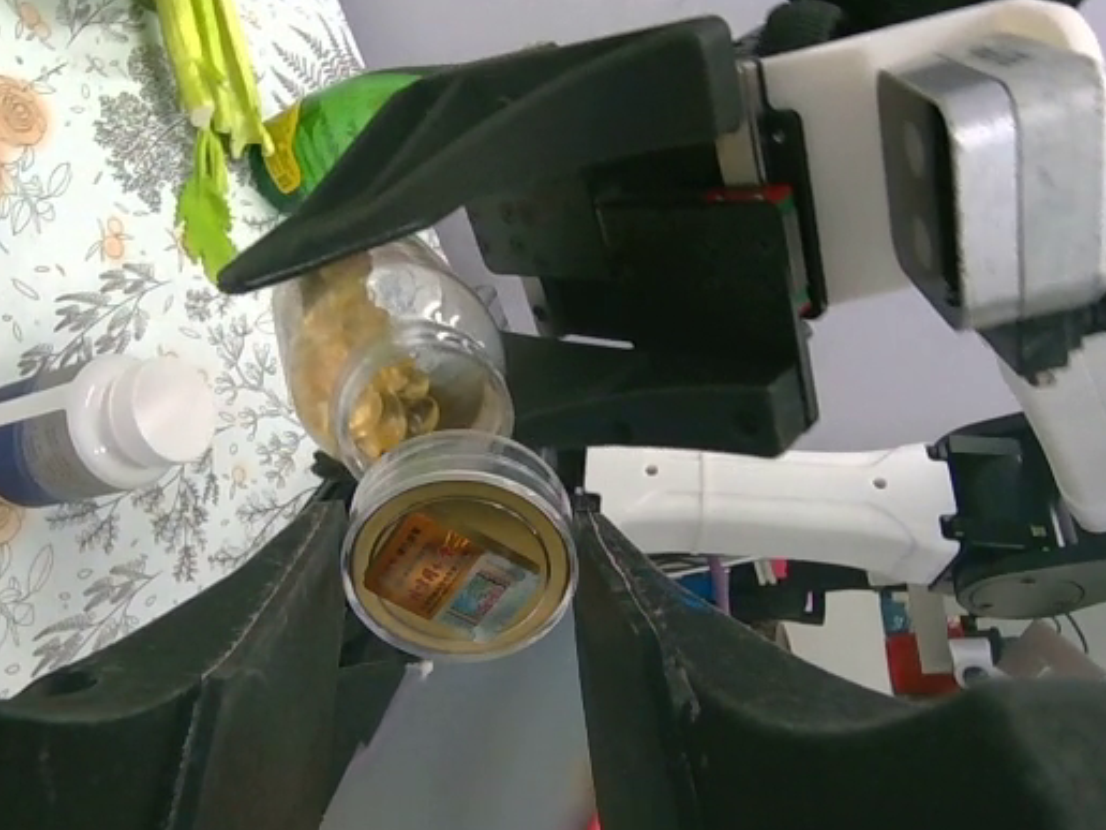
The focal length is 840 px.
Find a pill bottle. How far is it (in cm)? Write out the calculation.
Pixel: (101, 427)
Endpoints: (76, 366), (103, 494)
Size in pixels = √((103 - 76)² + (494 - 366)²) = 131 px
Real size ≈ 4.6 cm
Distance from the camera = focal length · real size / size in pixels = 840 · 4.6 / 131 = 29.5 cm
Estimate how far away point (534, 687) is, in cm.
72.4
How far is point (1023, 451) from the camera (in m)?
0.435
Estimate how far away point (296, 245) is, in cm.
19.3
